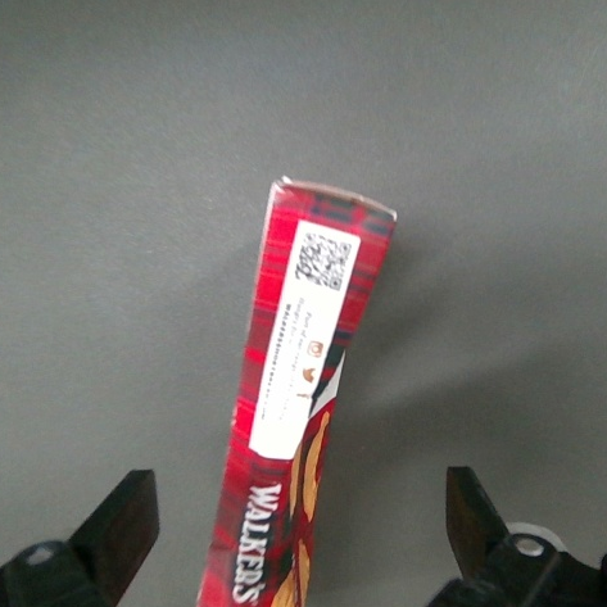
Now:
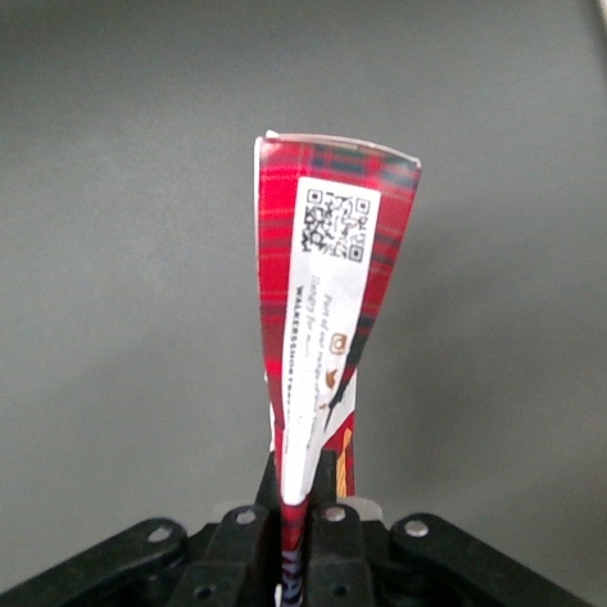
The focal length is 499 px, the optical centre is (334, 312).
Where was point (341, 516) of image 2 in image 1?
on the gripper
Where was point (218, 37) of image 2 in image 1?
out of view
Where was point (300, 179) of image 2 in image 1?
moved
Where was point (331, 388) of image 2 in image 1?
moved
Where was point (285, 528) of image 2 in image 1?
on the gripper
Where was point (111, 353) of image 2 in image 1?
[50, 422]
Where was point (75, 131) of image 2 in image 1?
[12, 90]
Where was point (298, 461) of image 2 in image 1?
moved
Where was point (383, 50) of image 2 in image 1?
out of view
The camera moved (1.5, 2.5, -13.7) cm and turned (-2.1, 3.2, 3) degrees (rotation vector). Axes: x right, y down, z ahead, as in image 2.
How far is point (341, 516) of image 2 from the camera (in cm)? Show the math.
In image 1: it moves with the camera, so can't triangulate
Depth by eye ≈ 11.6 cm
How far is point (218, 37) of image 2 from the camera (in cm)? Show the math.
In image 1: out of view, so can't triangulate
Depth by eye ≈ 36.8 cm
